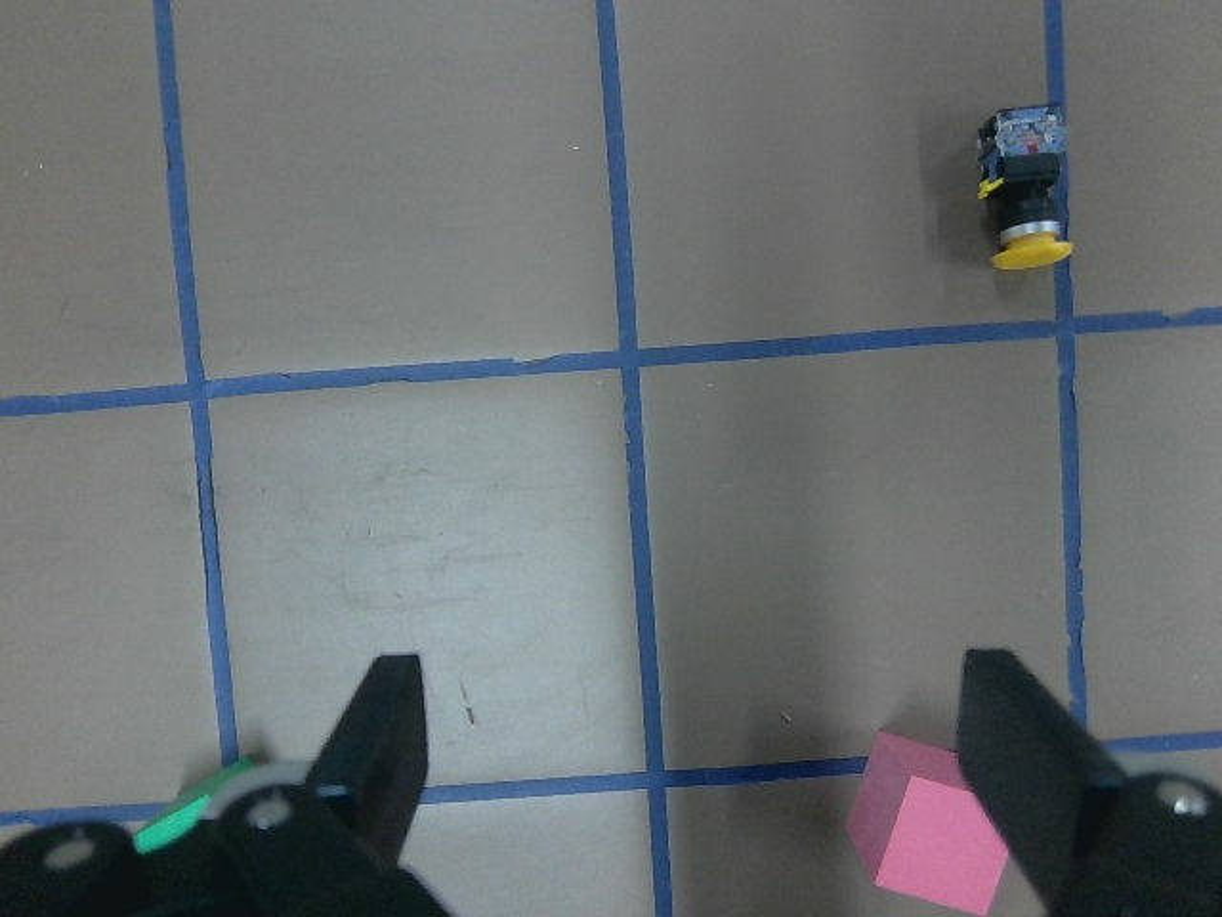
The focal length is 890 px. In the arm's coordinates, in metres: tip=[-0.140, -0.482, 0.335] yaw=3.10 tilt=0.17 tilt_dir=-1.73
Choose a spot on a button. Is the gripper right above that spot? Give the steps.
Button: pixel (1022, 188)
Going straight down, the gripper lands at: (650, 504)
Offset right in the picture: about 0.191 m
Offset up in the picture: about 0.162 m
Picture right, in the arm's axes = (cos(yaw), sin(yaw)) = (cos(3.10), sin(3.10)) = (-0.999, 0.042)
Picture up, in the arm's axes = (-sin(yaw), cos(yaw)) = (-0.042, -0.999)
Move = offset right * picture right + offset up * picture up = 0.191 * (-0.999, 0.042) + 0.162 * (-0.042, -0.999) = (-0.198, -0.154) m
New position = tip + move = (-0.140, -0.482) + (-0.198, -0.154) = (-0.338, -0.636) m
Distance to move = sqrt((-0.198)^2 + (-0.154)^2) = 0.251 m
Lined up (within 0.02 m)? 0.251 >= 0.02, so no
